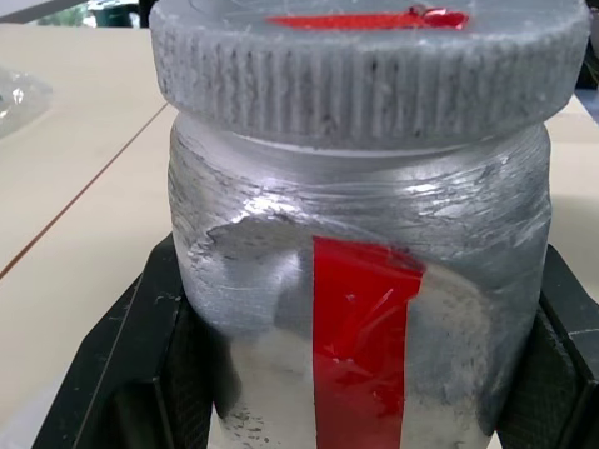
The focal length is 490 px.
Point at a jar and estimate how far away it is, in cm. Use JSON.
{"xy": [358, 179], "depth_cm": 5.2}
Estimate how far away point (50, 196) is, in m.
0.295
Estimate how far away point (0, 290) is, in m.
0.228
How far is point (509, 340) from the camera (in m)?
0.062
